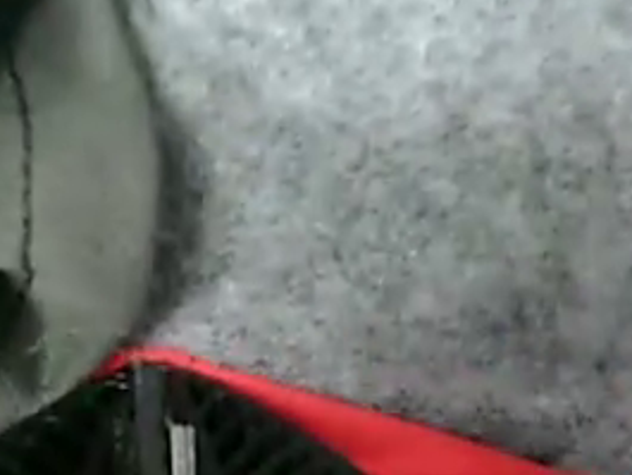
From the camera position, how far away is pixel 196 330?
0.470 feet

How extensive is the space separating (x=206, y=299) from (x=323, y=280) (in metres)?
0.02

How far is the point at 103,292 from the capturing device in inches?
5.05

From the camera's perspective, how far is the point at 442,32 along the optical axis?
133 mm

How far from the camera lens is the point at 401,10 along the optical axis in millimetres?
131

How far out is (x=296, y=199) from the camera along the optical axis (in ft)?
0.46

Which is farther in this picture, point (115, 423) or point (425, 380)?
point (425, 380)

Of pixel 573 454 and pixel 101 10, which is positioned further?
pixel 573 454

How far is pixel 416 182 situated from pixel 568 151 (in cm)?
1.9

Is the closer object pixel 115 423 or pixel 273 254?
pixel 115 423

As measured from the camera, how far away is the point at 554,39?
0.13m

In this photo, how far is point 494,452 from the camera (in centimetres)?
14.7

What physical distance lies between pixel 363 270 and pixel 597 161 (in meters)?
0.03

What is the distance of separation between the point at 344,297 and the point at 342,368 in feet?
0.03

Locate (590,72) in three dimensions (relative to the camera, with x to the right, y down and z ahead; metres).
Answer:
(0.033, -0.020, 0.136)

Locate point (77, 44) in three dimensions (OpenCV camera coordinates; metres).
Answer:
(-0.028, -0.023, 0.125)

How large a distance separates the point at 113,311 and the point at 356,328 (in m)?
0.03

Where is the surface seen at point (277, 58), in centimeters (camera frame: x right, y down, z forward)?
(-0.5, -2.2, 13.2)

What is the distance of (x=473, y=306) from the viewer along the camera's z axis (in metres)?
0.14

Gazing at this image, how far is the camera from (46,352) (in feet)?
0.42
